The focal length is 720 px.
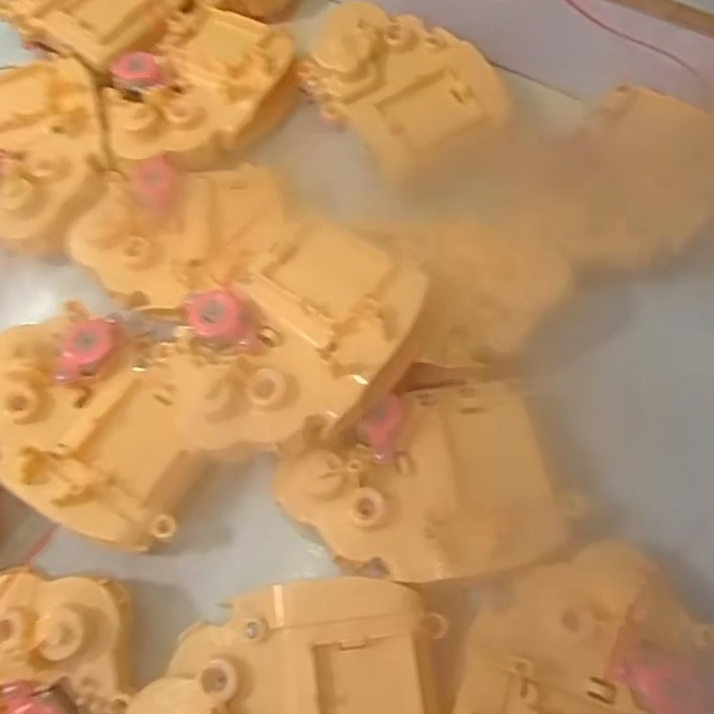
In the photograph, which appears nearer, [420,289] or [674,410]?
[420,289]

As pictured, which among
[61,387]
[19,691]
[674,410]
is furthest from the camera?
[674,410]

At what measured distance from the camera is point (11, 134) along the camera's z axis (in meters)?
0.317

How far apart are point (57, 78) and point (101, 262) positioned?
106 millimetres

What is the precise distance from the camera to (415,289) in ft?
0.833

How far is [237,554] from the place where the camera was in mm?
279

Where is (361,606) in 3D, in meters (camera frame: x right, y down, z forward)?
(0.001, 0.082, 0.245)

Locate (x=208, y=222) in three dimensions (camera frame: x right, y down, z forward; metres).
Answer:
(-0.062, -0.056, 0.292)

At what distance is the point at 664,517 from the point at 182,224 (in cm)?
23.9

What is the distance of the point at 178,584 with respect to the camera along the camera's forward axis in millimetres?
275

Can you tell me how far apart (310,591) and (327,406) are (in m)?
0.063

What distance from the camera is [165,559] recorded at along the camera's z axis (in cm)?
27.9

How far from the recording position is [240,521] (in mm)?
285

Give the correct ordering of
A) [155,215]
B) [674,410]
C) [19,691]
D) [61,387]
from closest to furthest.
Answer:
1. [19,691]
2. [61,387]
3. [155,215]
4. [674,410]

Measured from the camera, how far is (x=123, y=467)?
26.2cm

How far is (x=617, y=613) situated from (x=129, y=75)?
11.60 inches

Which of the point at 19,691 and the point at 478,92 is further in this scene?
the point at 478,92

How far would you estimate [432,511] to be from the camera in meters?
0.256

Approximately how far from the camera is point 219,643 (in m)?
0.242

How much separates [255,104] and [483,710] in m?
0.256

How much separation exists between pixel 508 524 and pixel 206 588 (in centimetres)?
11.4

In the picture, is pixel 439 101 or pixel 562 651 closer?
pixel 562 651

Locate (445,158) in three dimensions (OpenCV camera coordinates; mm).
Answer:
(38, -88, 310)
